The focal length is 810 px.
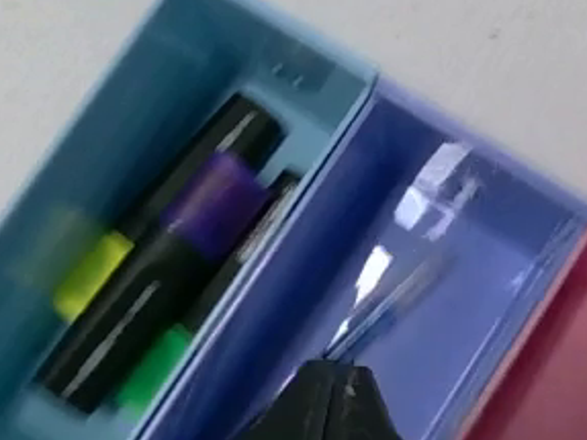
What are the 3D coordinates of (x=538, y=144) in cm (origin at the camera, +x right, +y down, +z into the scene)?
(9.4, -2.9, 30.3)

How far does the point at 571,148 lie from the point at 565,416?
0.10 metres

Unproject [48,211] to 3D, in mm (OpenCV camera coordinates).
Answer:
(-78, -2, 268)

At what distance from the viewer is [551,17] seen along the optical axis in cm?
31.3

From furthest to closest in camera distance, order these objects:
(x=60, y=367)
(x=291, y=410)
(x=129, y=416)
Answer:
1. (x=129, y=416)
2. (x=60, y=367)
3. (x=291, y=410)

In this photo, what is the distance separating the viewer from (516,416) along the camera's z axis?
278mm

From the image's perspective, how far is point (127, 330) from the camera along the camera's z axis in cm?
28.0

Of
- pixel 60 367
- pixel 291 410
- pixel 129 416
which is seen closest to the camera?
pixel 291 410

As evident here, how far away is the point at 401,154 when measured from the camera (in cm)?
28.0

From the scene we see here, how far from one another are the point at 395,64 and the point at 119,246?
126mm

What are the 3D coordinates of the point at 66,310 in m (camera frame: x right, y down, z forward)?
(-0.081, 0.033, 0.296)

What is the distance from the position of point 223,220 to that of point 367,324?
6.4 centimetres

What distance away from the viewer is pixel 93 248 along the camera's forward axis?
302mm

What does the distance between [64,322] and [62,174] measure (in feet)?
0.25

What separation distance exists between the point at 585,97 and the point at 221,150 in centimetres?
14.0

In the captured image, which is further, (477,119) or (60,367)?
(477,119)

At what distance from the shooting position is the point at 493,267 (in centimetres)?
29.1

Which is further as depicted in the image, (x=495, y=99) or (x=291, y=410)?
(x=495, y=99)

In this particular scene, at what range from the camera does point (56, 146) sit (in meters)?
0.25

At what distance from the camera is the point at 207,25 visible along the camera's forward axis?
287 millimetres

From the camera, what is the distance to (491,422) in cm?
27.9

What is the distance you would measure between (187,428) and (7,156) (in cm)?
14.3
